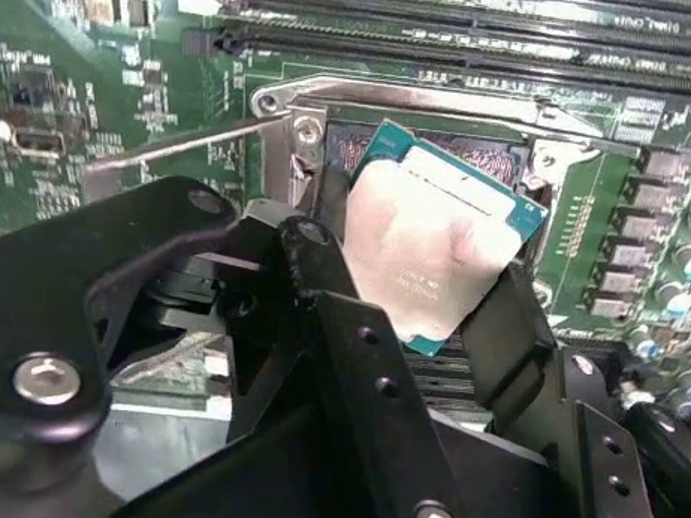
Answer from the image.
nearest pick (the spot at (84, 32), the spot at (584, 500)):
the spot at (584, 500)
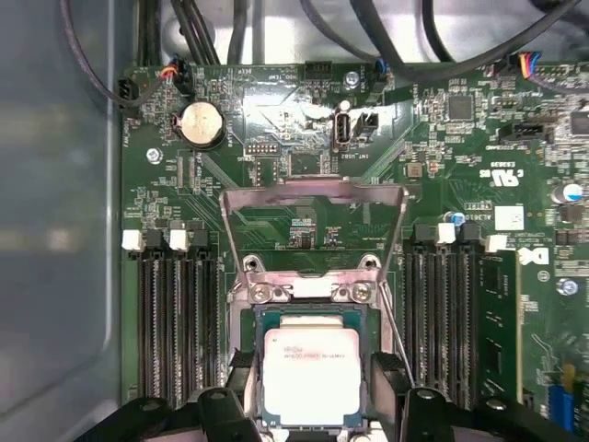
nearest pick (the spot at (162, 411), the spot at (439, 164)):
the spot at (162, 411)
